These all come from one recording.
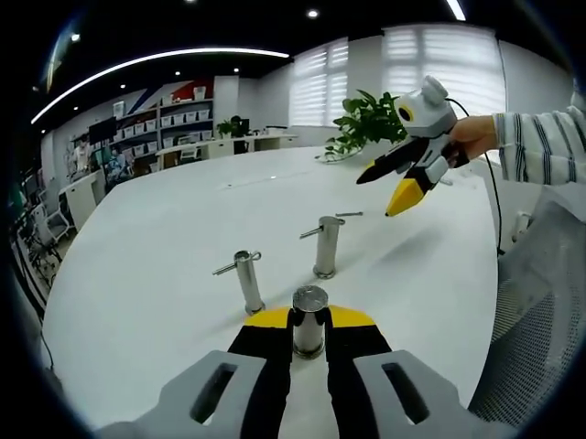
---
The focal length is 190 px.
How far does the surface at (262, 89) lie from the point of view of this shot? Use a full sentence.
In this image, the depth of the surface at (262, 89) is roughly 446.5cm.
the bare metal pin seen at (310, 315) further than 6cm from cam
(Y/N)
Y
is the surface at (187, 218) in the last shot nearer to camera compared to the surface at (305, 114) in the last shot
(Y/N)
Y
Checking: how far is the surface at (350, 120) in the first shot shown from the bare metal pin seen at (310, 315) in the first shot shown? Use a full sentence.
As the crow flies, the surface at (350, 120) in the first shot shown to the bare metal pin seen at (310, 315) in the first shot shown is 84.1cm.
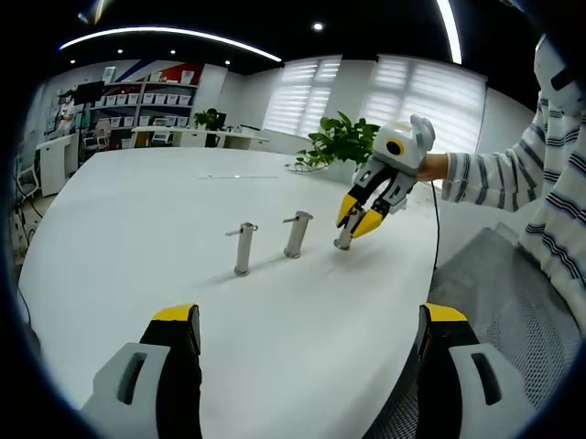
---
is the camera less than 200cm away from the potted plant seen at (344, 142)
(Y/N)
Y
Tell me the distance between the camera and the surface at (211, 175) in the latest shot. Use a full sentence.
Judging by eye, the surface at (211, 175) in the latest shot is 51.5cm from the camera.
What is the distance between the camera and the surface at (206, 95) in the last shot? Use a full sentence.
The z-distance from the camera to the surface at (206, 95) in the last shot is 381.3cm.
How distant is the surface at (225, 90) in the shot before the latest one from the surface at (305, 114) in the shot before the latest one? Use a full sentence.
The vector from the surface at (305, 114) in the shot before the latest one to the surface at (225, 90) in the shot before the latest one has a length of 265.3cm.
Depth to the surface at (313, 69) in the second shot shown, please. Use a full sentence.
The camera sees the surface at (313, 69) in the second shot shown at a depth of 293.2cm.
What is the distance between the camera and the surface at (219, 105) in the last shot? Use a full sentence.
Judging by eye, the surface at (219, 105) in the last shot is 423.8cm from the camera.
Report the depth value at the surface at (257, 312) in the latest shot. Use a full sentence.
Judging by eye, the surface at (257, 312) in the latest shot is 17.2cm from the camera.
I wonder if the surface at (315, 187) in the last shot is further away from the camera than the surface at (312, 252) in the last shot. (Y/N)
Y
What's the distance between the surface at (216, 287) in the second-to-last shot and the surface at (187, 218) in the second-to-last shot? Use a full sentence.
The straight-line distance between the surface at (216, 287) in the second-to-last shot and the surface at (187, 218) in the second-to-last shot is 20.2cm.
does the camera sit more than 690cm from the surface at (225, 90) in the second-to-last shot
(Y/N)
N
